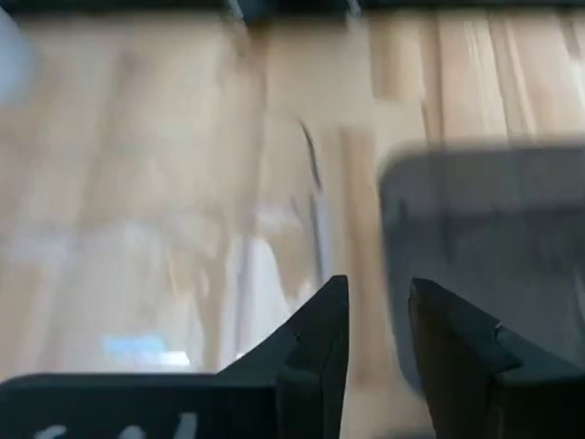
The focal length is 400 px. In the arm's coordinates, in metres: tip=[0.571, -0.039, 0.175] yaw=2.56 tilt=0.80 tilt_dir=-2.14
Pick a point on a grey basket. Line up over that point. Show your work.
Grey basket: at (544, 255)
Spot straight below the gripper: (364, 359)
Gap right in the picture ≈ 0.131 m
Gap up in the picture ≈ 0.072 m
Picture right, in the arm's axes = (cos(yaw), sin(yaw)) = (cos(2.56), sin(2.56)) = (-0.836, 0.549)
Picture up, in the arm's axes = (-sin(yaw), cos(yaw)) = (-0.549, -0.836)
Move = gap right × picture right + gap up × picture up = 0.131 × (-0.836, 0.549) + 0.072 × (-0.549, -0.836) = (-0.149, 0.012) m
New position = tip + move = (0.571, -0.039) + (-0.149, 0.012) = (0.422, -0.027) m
Length of the move = √((-0.149)² + 0.012²) = 0.149 m
Lined up already (within 0.02 m)? 0.149 ≥ 0.02, so no
